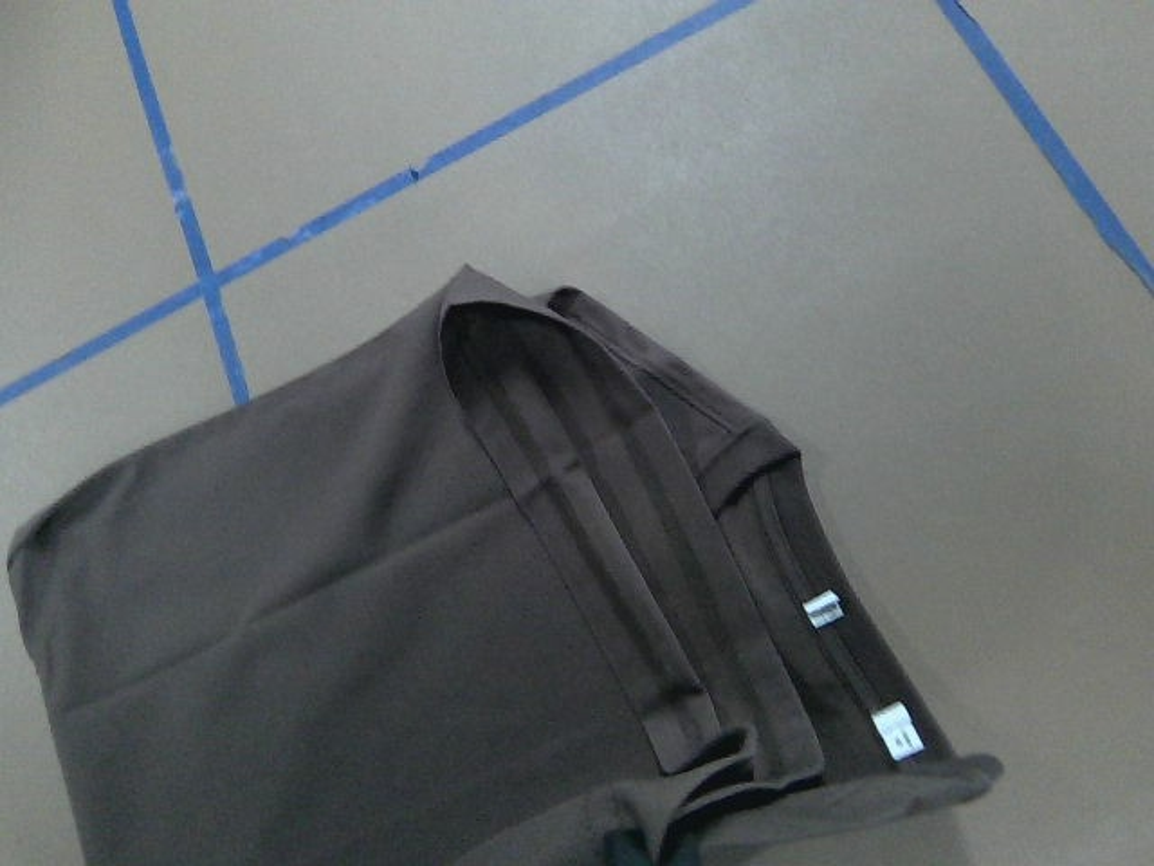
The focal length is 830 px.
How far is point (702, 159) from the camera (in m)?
0.403
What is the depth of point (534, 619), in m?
0.369
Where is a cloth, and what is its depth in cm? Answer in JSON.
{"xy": [458, 599], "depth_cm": 37.9}
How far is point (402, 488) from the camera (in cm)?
39.8
